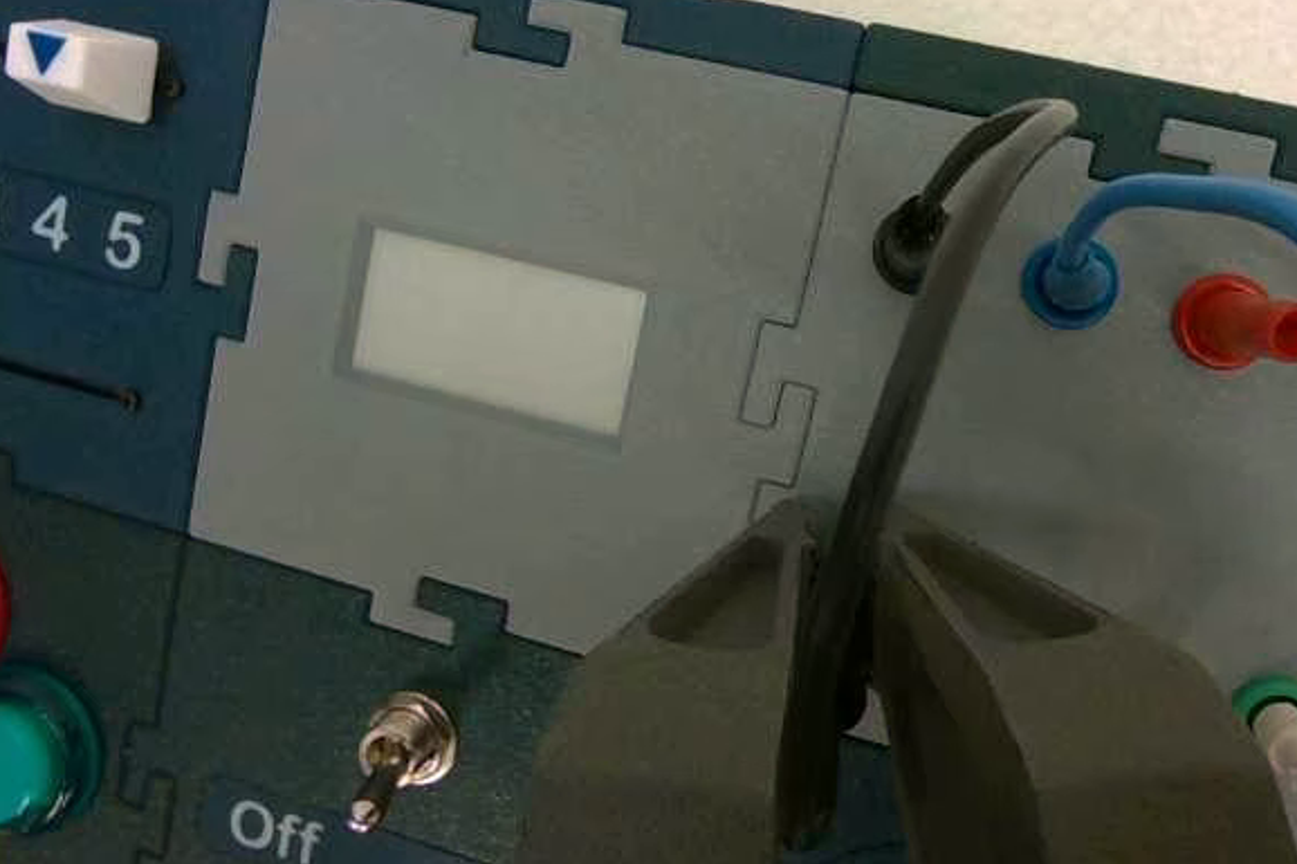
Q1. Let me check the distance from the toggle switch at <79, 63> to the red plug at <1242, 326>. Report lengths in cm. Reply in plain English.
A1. The segment joining the toggle switch at <79, 63> and the red plug at <1242, 326> has a length of 17.7 cm.

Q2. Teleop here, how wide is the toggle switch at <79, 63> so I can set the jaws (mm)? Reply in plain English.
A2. In reality, the toggle switch at <79, 63> is 14 mm wide.

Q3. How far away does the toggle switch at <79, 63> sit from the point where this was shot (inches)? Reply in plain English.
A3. The toggle switch at <79, 63> has a depth from the camera of 5.7 in.

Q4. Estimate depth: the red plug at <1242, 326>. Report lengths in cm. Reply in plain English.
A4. In this image, the depth of the red plug at <1242, 326> is roughly 13.2 cm.

